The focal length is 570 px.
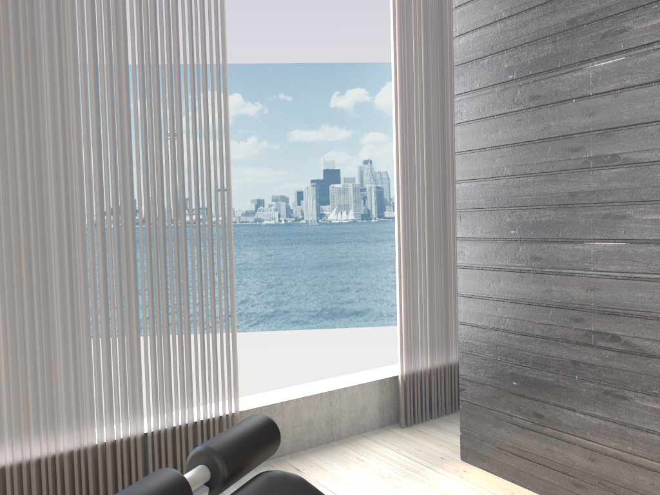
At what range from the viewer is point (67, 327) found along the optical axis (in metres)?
2.09

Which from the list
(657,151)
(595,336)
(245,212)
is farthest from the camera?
(245,212)

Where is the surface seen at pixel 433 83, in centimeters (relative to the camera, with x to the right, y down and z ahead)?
(56, -89, 309)

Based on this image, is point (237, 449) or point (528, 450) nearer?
point (237, 449)

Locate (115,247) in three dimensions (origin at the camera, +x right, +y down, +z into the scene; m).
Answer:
(-0.82, 0.00, 2.17)

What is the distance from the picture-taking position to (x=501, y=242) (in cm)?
235

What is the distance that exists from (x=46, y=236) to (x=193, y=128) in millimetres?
702

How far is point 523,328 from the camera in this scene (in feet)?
7.50

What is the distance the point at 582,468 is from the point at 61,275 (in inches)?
80.2

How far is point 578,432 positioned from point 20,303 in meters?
2.07

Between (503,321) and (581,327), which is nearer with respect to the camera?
(581,327)

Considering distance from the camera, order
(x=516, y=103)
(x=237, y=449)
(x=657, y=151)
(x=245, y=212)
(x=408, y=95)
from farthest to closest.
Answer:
(x=245, y=212) → (x=408, y=95) → (x=516, y=103) → (x=657, y=151) → (x=237, y=449)

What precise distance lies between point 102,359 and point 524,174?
178 cm

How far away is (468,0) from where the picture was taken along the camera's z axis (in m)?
2.44

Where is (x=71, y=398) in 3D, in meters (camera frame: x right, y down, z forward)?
(-0.95, 0.56, 2.10)

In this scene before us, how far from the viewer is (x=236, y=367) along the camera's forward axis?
2478mm

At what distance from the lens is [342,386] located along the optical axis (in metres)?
2.91

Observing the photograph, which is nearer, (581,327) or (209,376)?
(581,327)

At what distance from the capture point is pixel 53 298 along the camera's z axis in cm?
208

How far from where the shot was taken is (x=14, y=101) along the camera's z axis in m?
1.97

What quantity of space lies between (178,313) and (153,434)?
1.69ft

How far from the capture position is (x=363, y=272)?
1261 inches

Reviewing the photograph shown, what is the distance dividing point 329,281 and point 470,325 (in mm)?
29437
